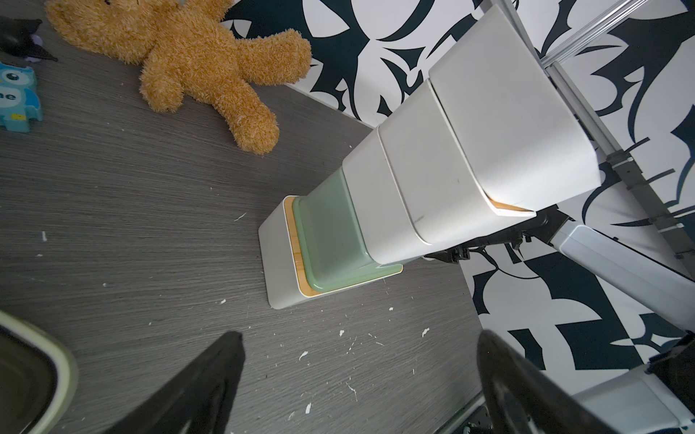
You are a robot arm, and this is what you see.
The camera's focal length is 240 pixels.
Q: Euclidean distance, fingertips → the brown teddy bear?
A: roughly 0.448m
